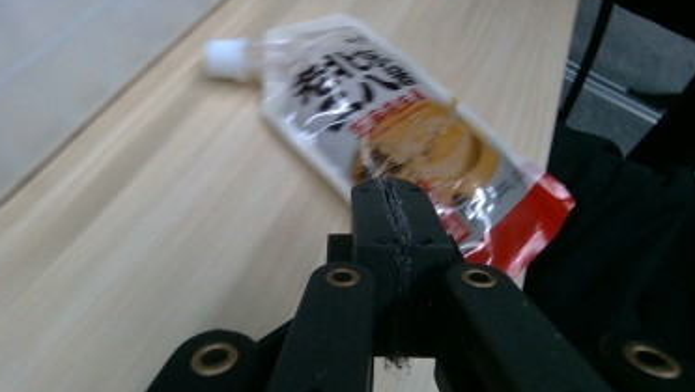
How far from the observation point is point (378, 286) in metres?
0.08

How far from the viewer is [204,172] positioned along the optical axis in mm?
171

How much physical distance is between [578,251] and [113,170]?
0.918ft

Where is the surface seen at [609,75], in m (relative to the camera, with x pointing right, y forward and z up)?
(0.905, 1.374, 0.416)

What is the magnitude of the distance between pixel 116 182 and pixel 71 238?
0.03m

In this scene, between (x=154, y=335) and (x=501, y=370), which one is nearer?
(x=501, y=370)

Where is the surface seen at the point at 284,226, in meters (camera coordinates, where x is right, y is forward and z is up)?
(-0.026, 0.167, -0.013)

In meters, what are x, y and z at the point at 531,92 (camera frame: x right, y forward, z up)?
(0.108, 0.235, 0.061)

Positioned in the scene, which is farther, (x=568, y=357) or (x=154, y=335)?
(x=154, y=335)

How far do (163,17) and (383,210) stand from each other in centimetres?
14.8

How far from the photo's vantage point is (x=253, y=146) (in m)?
0.18

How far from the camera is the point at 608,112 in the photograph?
1.26m

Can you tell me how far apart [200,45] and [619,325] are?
28.3 cm

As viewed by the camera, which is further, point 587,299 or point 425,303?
point 587,299

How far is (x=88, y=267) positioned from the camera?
0.477 feet

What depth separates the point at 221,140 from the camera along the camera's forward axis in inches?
7.08

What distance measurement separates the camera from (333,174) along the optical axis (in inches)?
6.85

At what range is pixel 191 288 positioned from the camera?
0.15 m

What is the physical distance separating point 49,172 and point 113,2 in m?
0.07

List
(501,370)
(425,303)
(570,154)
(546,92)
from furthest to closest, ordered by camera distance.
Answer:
(570,154), (546,92), (425,303), (501,370)

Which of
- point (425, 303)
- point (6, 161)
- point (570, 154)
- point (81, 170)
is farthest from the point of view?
point (570, 154)

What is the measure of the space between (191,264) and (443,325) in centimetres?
11.0

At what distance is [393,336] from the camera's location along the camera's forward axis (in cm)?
7.9
